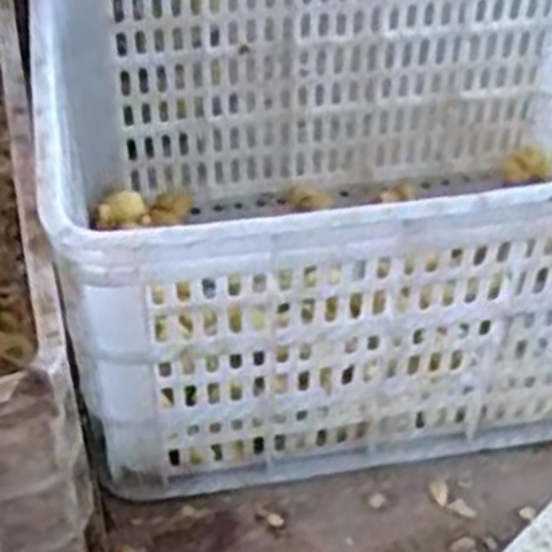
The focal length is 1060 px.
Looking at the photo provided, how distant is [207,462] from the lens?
32.04 inches

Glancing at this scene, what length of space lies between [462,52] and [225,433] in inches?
17.66

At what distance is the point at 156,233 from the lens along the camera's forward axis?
0.617 metres

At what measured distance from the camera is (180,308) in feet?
2.208

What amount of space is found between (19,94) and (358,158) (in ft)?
1.374

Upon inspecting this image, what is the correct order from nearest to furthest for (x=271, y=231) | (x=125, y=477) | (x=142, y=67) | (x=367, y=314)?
1. (x=271, y=231)
2. (x=367, y=314)
3. (x=125, y=477)
4. (x=142, y=67)

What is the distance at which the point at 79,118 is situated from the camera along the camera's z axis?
3.143 ft

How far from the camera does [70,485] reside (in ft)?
2.127

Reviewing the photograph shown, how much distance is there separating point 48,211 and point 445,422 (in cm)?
37.1

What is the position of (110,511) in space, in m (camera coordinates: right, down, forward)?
(-0.126, 0.179, 0.808)

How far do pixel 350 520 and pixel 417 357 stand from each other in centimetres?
14.4

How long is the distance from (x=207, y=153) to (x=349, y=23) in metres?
0.186

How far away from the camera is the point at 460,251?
0.681 metres

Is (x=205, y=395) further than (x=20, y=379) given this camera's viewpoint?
Yes

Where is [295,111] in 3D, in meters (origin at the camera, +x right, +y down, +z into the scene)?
(0.018, -0.157, 1.008)

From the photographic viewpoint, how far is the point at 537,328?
766 mm

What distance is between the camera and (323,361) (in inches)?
29.24

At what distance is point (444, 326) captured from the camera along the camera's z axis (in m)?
0.742

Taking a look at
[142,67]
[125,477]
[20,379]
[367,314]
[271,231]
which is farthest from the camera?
[142,67]

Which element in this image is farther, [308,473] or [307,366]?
[308,473]

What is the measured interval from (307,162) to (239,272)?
411 mm

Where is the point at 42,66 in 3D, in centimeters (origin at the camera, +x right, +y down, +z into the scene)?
(-15.6, -14.0, 70.3)

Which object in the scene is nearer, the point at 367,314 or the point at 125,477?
the point at 367,314
